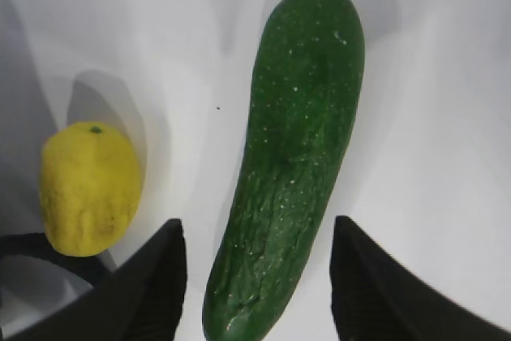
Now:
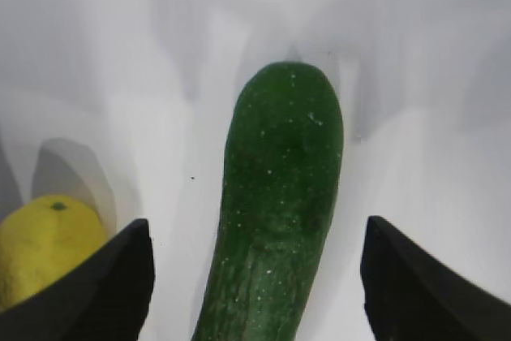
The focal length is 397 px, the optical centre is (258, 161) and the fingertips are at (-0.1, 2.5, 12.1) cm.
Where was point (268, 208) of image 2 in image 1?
[293, 124]
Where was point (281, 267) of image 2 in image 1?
[303, 178]
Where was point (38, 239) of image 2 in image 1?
[79, 158]
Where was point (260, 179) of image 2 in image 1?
[287, 96]
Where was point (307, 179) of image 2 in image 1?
[330, 95]
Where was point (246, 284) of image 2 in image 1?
[270, 195]
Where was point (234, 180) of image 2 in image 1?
[261, 100]
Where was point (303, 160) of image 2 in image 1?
[327, 77]
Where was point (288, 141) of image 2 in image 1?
[314, 59]
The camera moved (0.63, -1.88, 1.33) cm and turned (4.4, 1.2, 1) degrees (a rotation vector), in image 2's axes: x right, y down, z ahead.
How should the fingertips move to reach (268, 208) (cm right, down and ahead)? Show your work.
Same point in image 1: (293, 124)
Lens distortion: small
Without the rotation = (293, 124) rotated by (-4.4, -1.2, -1) degrees = (284, 154)
Disparity in y = 154 − 208 = -54 px
Pixels from centre = 154 − 161 = -7 px
Depth = (focal length × move down − pixels from centre × move ahead) ÷ disparity = (397 × (-1.88) − (-7) × 1.33) ÷ (-54) = (-746.36 − (-9.31)) ÷ (-54) = -737.05 ÷ (-54) = 13.6 cm
Right of the camera = (x − centre x) × depth ÷ focal length = (268 − 258) × 13.6 ÷ 397 = 0.3 cm
Down from the camera = (y − centre y) × depth ÷ focal length = (208 − 161) × 13.6 ÷ 397 = 1.6 cm
From the fingertips = (right, down, depth) − fingertips = (0.3, 1.6, 13.6) − (-0.1, 2.5, 12.1) = (0.4, -0.9, 1.5) cm
Between the fingers? no
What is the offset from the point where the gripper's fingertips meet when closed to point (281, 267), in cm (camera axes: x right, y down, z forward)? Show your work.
Same point in image 1: (303, 178)
Lens distortion: small
Without the rotation = (303, 178) rotated by (-4.4, -1.2, -1) degrees = (295, 208)
Disparity in y = 208 − 267 = -59 px
Pixels from centre = 208 − 161 = 47 px
Depth = (focal length × move down − pixels from centre × move ahead) ÷ disparity = (397 × (-1.88) − 47 × 1.33) ÷ (-59) = (-746.36 − 62.51) ÷ (-59) = -808.87 ÷ (-59) = 13.7 cm
Right of the camera = (x − centre x) × depth ÷ focal length = (281 − 258) × 13.7 ÷ 397 = 0.8 cm
Down from the camera = (y − centre y) × depth ÷ focal length = (267 − 161) × 13.7 ÷ 397 = 3.7 cm
From the fingertips = (right, down, depth) − fingertips = (0.8, 3.7, 13.7) − (-0.1, 2.5, 12.1) = (0.9, 1.2, 1.6) cm
Between the fingers? maybe
